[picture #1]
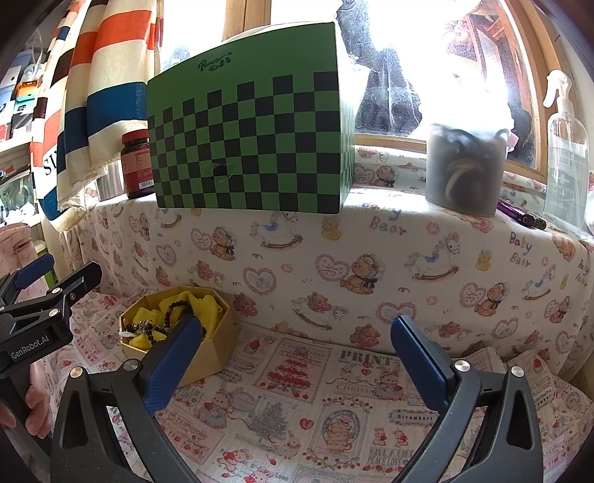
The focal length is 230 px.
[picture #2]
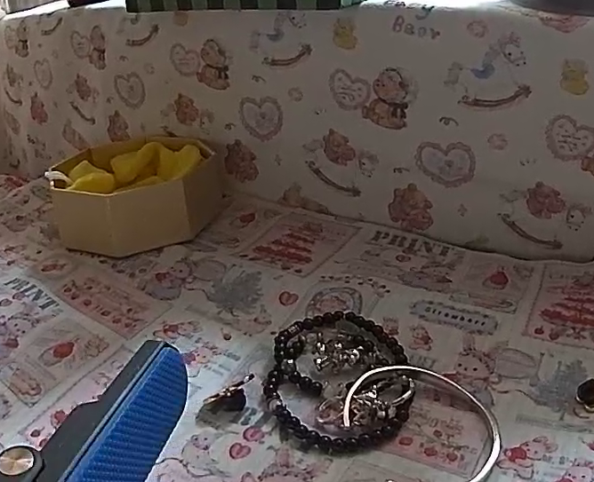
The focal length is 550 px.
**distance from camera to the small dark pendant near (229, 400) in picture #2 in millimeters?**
227 millimeters.

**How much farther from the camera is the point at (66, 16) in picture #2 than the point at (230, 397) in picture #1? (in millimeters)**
273 millimeters.

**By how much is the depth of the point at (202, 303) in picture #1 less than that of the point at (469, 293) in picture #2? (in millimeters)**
44 millimeters.

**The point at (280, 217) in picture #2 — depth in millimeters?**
376 millimeters.

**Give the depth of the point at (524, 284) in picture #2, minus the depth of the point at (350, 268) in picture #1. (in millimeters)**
105 millimeters.

